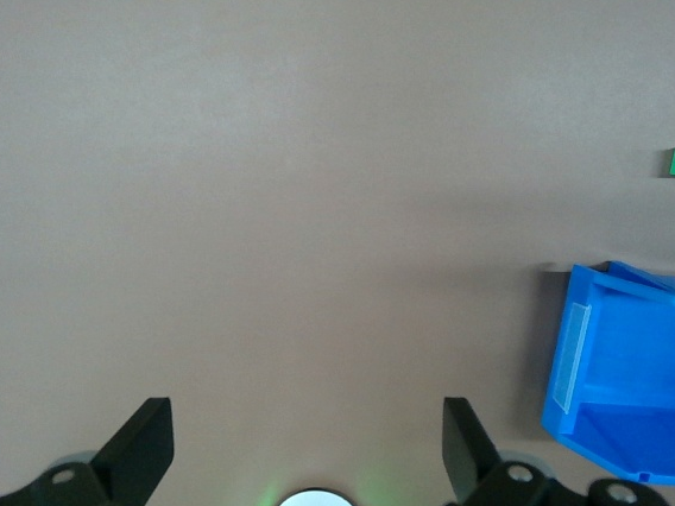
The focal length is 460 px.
Measured from the camera, pixel (556,264) is 63.7 cm away.
The distance separating pixel (170,251) and pixel (276,392) is roughly 26.1 cm.
Along the camera's viewing axis, pixel (497,291) is 64.8 cm out.
